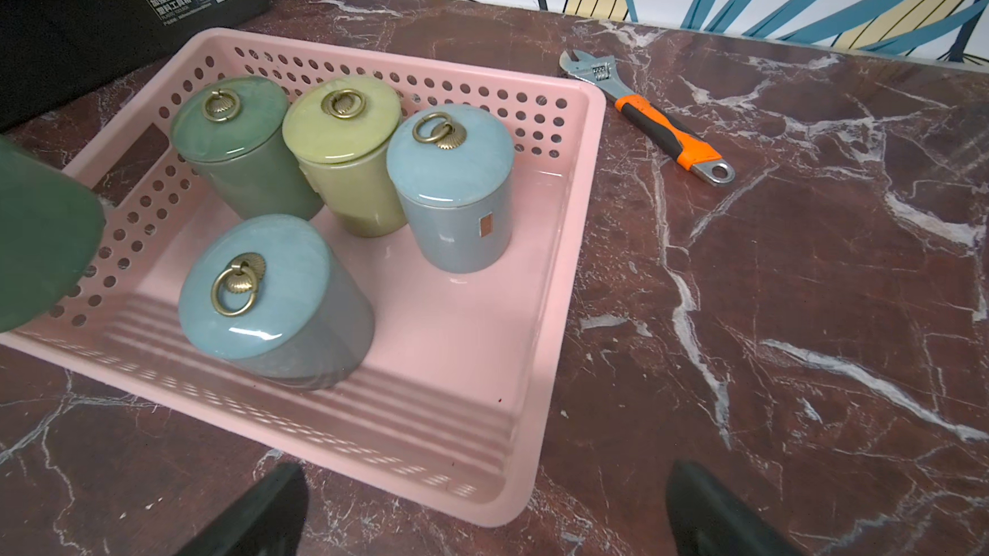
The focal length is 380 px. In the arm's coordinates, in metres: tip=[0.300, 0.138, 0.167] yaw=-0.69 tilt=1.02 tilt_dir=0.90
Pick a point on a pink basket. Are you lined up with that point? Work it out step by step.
Pink basket: at (431, 425)
Where the gripper would land if it went straight down: (491, 495)
Offset right in the image ~ -0.040 m
Offset up in the image ~ 0.040 m
Image right, in the arm's axes = (cos(yaw), sin(yaw)) = (cos(-0.69), sin(-0.69)) = (0.771, -0.637)
Image up, in the arm's axes = (-sin(yaw), cos(yaw)) = (0.637, 0.771)
Move = offset right * image right + offset up * image up = -0.040 * (0.771, -0.637) + 0.040 * (0.637, 0.771) = (-0.005, 0.056) m
New position = tip + move = (0.300, 0.138) + (-0.005, 0.056) = (0.295, 0.194) m
Length of the move = sqrt((-0.005)**2 + 0.056**2) = 0.056 m
Lined up (within 0.02 m)? 0.056 >= 0.02, so no
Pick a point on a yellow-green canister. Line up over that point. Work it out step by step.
Yellow-green canister: at (340, 123)
Where the gripper would land if it went straight down: (491, 495)
Offset right in the image ~ -0.094 m
Offset up in the image ~ 0.191 m
Image right, in the arm's axes = (cos(yaw), sin(yaw)) = (cos(-0.69), sin(-0.69)) = (0.771, -0.637)
Image up, in the arm's axes = (-sin(yaw), cos(yaw)) = (0.637, 0.771)
Move = offset right * image right + offset up * image up = -0.094 * (0.771, -0.637) + 0.191 * (0.637, 0.771) = (0.049, 0.207) m
New position = tip + move = (0.300, 0.138) + (0.049, 0.207) = (0.349, 0.345) m
Length of the move = sqrt(0.049**2 + 0.207**2) = 0.213 m
Lined up to begin with (within 0.02 m)? 0.213 >= 0.02, so no
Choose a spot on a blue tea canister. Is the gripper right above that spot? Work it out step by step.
Blue tea canister: at (276, 309)
Where the gripper would land if it went straight down: (491, 495)
Offset right in the image ~ -0.107 m
Offset up in the image ~ 0.075 m
Image right, in the arm's axes = (cos(yaw), sin(yaw)) = (cos(-0.69), sin(-0.69)) = (0.771, -0.637)
Image up, in the arm's axes = (-sin(yaw), cos(yaw)) = (0.637, 0.771)
Move = offset right * image right + offset up * image up = -0.107 * (0.771, -0.637) + 0.075 * (0.637, 0.771) = (-0.035, 0.126) m
New position = tip + move = (0.300, 0.138) + (-0.035, 0.126) = (0.265, 0.264) m
Length of the move = sqrt((-0.035)**2 + 0.126**2) = 0.131 m
Lined up (within 0.02 m)? 0.131 >= 0.02, so no
